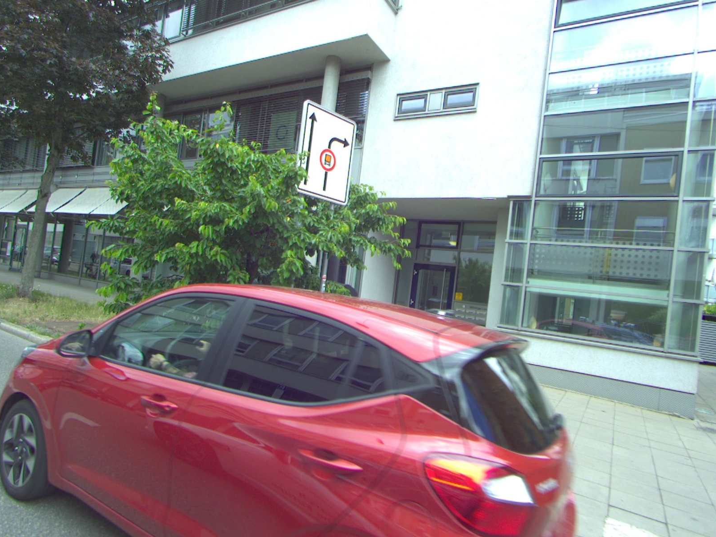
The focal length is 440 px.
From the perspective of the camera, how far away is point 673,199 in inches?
323

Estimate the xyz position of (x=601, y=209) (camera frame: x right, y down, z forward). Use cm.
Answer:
(784, -183, 1460)

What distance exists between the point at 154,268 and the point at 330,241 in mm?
2635

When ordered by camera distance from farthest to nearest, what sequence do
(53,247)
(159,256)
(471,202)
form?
(53,247) > (471,202) > (159,256)

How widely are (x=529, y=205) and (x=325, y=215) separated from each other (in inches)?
212

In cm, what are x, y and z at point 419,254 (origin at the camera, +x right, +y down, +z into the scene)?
(212, -47, 1537)

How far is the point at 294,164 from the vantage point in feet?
17.4

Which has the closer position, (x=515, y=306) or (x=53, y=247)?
(x=515, y=306)

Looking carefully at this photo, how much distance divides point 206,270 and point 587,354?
7222 mm

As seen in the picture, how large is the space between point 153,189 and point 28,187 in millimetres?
20395

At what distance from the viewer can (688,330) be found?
8.58 meters

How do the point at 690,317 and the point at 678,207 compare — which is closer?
the point at 690,317

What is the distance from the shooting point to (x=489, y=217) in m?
12.0

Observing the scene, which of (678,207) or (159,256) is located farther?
(678,207)

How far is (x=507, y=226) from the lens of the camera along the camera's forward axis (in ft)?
34.8

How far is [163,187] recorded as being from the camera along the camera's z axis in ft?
18.6

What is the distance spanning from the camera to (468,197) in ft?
33.1

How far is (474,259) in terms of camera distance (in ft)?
54.1

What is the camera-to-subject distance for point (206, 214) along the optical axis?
5.46 meters

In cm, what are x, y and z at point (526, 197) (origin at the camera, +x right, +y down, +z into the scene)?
(351, -143, 943)

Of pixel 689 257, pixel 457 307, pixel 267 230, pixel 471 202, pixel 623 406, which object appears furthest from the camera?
pixel 457 307

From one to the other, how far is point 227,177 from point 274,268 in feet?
4.56

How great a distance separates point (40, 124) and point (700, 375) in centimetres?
1583
